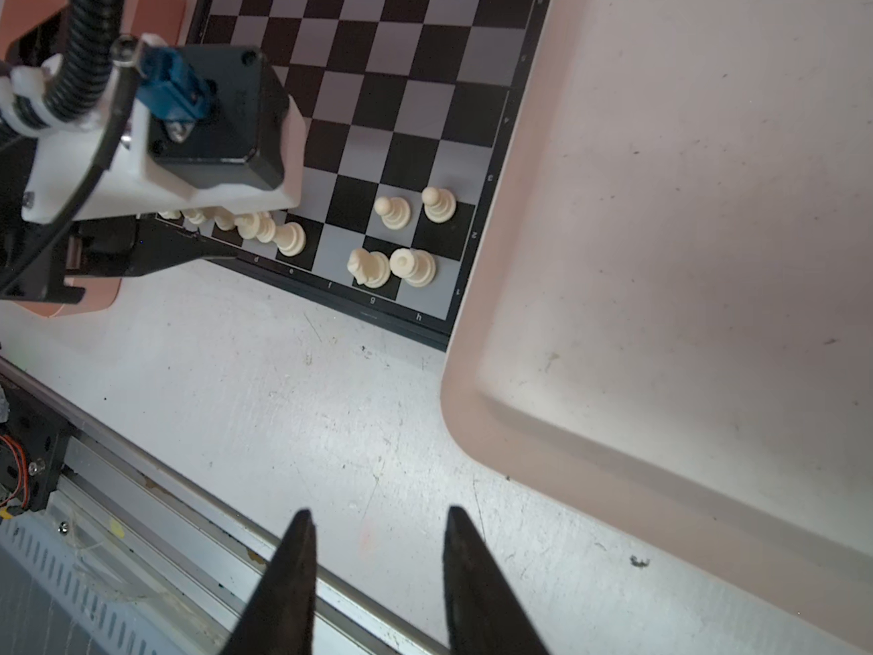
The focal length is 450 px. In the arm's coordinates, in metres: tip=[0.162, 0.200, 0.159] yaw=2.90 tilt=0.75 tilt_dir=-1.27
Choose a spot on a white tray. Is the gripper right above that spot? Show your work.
White tray: at (762, 222)
Spot straight below the gripper: (489, 432)
Offset right in the image ≈ 0.113 m
Offset up in the image ≈ 0.084 m
Image right, in the arm's axes = (cos(yaw), sin(yaw)) = (cos(2.90), sin(2.90)) = (-0.971, 0.239)
Image up, in the arm's axes = (-sin(yaw), cos(yaw)) = (-0.239, -0.971)
Move = offset right × image right + offset up × image up = 0.113 × (-0.971, 0.239) + 0.084 × (-0.239, -0.971) = (-0.130, -0.055) m
New position = tip + move = (0.162, 0.200) + (-0.130, -0.055) = (0.032, 0.145) m
Distance to move = √((-0.130)² + (-0.055)²) = 0.141 m
Lined up (within 0.02 m)? 0.141 ≥ 0.02, so no
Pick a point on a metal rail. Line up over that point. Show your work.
Metal rail: at (171, 501)
Spot straight below the gripper: (489, 432)
Offset right in the image ≈ -0.228 m
Offset up in the image ≈ -0.062 m
Image right, in the arm's axes = (cos(yaw), sin(yaw)) = (cos(2.90), sin(2.90)) = (-0.971, 0.239)
Image up, in the arm's axes = (-sin(yaw), cos(yaw)) = (-0.239, -0.971)
Move = offset right × image right + offset up × image up = -0.228 × (-0.971, 0.239) + (-0.062) × (-0.239, -0.971) = (0.236, 0.006) m
New position = tip + move = (0.162, 0.200) + (0.236, 0.006) = (0.398, 0.206) m
Distance to move = √(0.236² + 0.006²) = 0.236 m
Lined up before the move (within 0.02 m)? 0.236 ≥ 0.02, so no
